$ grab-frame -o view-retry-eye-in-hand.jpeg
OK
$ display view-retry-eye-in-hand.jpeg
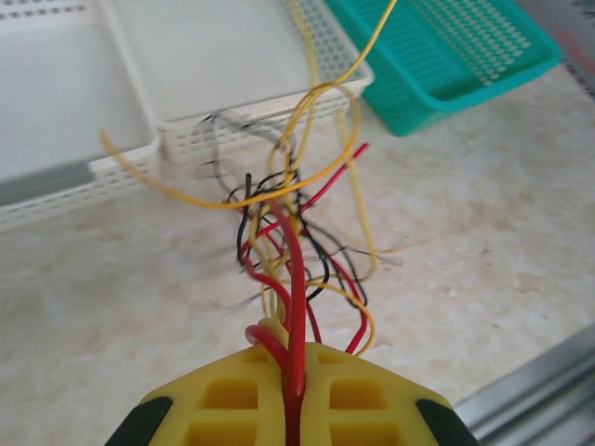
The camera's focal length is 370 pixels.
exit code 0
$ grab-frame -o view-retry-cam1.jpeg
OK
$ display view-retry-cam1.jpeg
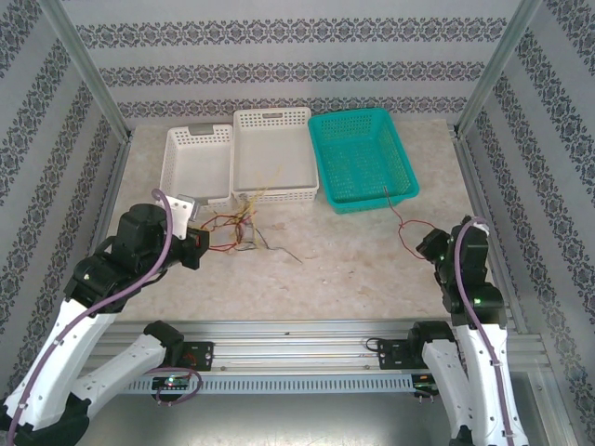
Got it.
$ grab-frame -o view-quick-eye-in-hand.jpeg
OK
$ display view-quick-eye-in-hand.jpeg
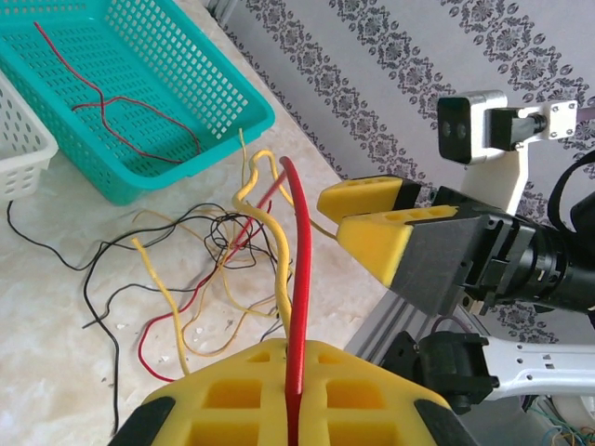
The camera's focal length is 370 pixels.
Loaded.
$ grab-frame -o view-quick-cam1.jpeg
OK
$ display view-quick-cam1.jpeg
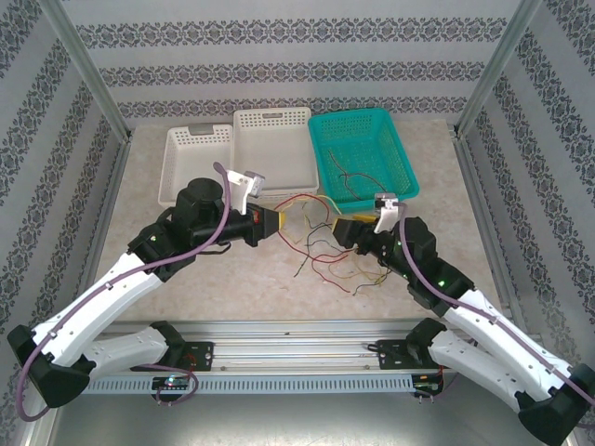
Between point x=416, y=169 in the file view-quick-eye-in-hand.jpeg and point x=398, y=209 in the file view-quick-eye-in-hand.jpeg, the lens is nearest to point x=398, y=209 in the file view-quick-eye-in-hand.jpeg.
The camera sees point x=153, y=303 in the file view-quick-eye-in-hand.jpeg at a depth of 15.5 in.
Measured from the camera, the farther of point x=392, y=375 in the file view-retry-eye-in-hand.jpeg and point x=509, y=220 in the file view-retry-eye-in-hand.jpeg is point x=509, y=220 in the file view-retry-eye-in-hand.jpeg.
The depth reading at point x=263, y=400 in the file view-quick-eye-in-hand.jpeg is 2.5 in.
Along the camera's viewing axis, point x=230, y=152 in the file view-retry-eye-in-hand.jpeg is 17.4 in out.
